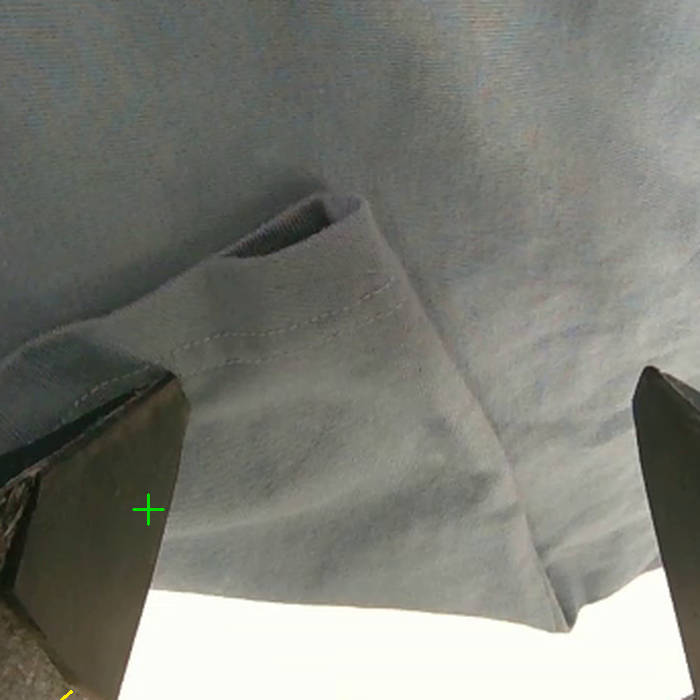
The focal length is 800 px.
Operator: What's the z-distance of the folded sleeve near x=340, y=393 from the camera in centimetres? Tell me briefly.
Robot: Roughly 16.6 centimeters.
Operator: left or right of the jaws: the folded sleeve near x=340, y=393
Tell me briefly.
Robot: Left!
